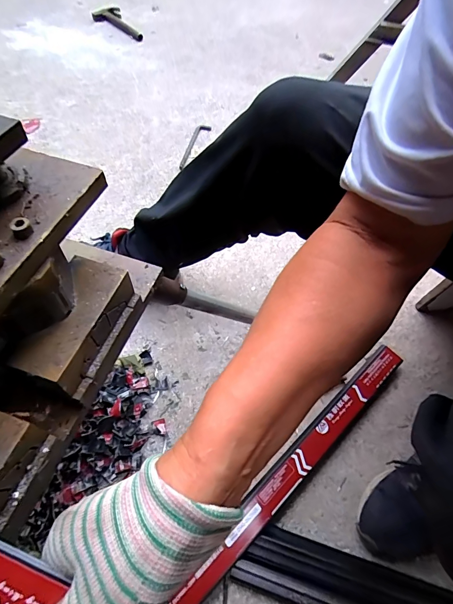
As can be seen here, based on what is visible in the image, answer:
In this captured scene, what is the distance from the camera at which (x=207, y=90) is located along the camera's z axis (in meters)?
1.201

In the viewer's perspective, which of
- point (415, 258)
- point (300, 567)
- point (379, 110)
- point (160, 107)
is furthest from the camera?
point (160, 107)

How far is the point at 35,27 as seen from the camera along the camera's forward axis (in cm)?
138.7

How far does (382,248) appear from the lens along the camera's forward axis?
0.260 m

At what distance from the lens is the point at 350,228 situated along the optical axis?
26.2cm

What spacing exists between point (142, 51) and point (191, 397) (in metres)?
1.390

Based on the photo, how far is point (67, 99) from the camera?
3.658ft

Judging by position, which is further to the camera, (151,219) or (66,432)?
(151,219)

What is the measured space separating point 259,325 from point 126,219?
69.9 cm

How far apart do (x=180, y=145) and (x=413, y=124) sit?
0.920 metres

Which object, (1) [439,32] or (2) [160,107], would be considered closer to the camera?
(1) [439,32]

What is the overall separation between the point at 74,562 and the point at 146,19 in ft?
6.212

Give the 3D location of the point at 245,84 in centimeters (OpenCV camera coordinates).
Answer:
(7.3, -82.3, 128.7)

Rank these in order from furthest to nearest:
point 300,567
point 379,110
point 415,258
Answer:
point 300,567 → point 415,258 → point 379,110

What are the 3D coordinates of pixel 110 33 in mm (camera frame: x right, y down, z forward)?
(-477, -1104, 1395)

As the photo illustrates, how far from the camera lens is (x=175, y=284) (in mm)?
419

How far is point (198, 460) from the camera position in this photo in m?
0.194

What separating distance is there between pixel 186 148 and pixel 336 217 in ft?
2.768

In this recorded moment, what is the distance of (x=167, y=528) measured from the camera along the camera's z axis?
17.4 cm

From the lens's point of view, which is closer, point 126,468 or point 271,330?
point 271,330

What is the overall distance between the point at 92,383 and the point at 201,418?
12.2 cm

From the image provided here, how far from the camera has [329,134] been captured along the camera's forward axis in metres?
0.357

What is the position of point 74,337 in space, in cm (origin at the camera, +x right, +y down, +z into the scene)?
(-11.8, 2.7, 26.5)
